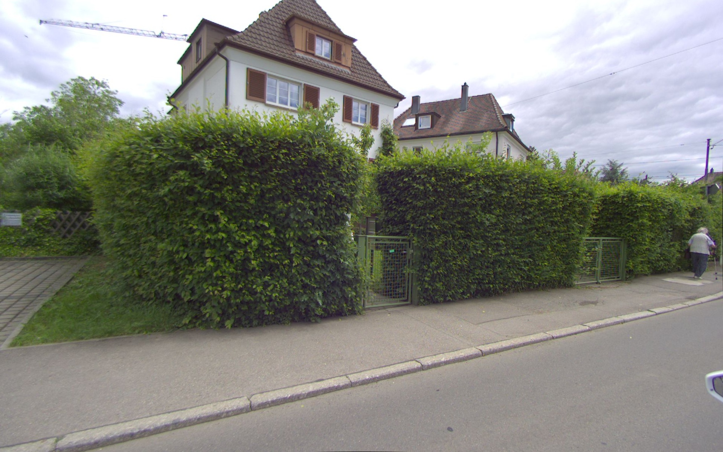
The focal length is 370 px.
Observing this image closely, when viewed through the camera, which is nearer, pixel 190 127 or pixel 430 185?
pixel 190 127

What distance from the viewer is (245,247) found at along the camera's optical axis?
478 cm

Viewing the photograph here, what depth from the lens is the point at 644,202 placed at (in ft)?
34.7

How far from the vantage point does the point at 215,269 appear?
4.71 meters

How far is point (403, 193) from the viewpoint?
6.75m

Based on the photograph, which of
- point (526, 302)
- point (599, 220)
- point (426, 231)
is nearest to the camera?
point (426, 231)

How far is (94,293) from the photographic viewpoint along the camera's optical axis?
223 inches

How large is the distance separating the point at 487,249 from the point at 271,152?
447cm

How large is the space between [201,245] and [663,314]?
7907 mm

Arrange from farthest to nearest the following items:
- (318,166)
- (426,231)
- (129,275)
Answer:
(426,231) → (129,275) → (318,166)

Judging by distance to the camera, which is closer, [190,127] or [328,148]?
[190,127]

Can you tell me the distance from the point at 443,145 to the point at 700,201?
36.1ft

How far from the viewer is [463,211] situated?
673 cm

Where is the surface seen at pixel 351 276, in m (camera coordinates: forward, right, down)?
(5.71, -0.19, 0.71)

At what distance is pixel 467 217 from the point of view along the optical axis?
6.82 metres

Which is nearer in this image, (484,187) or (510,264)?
(484,187)

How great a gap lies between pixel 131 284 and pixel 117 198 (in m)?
1.27

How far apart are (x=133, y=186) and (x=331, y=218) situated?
273cm

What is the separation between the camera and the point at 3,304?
5.36m

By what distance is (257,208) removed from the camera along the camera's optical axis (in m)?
4.87

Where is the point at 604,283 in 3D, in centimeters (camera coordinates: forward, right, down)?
(950, 616, 134)

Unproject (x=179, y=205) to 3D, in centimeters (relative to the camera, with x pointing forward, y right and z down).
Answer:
(480, -239, -29)

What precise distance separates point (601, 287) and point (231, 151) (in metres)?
8.72
